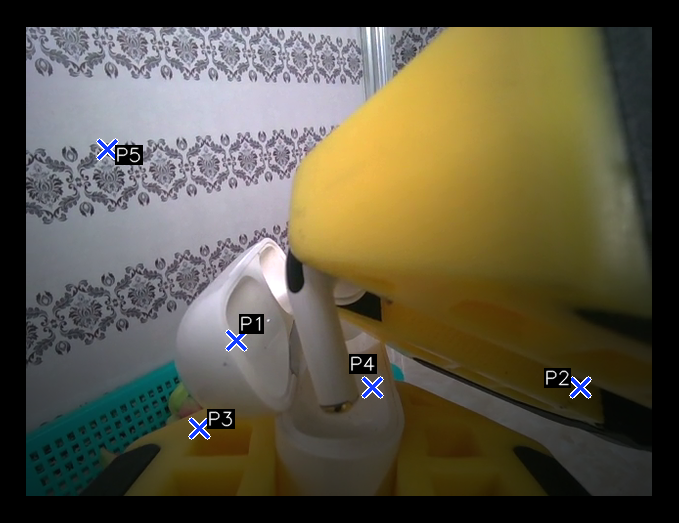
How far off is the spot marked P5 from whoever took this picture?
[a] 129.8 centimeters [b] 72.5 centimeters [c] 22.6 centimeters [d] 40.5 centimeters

d

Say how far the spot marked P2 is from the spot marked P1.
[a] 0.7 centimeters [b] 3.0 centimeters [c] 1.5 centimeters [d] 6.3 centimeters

d

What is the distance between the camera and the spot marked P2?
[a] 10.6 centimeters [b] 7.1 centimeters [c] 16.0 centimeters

b

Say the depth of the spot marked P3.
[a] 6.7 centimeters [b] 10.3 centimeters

a

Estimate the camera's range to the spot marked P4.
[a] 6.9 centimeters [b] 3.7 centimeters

a

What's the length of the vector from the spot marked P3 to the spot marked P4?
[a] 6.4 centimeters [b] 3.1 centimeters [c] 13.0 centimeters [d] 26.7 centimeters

b

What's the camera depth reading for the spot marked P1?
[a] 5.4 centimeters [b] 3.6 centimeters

a

